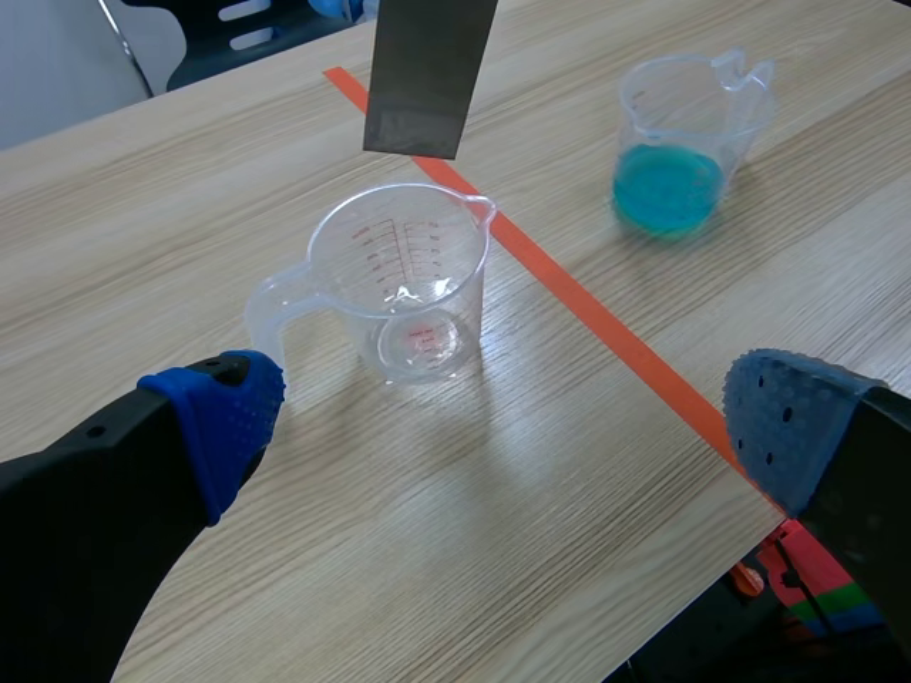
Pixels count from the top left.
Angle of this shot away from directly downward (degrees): 35
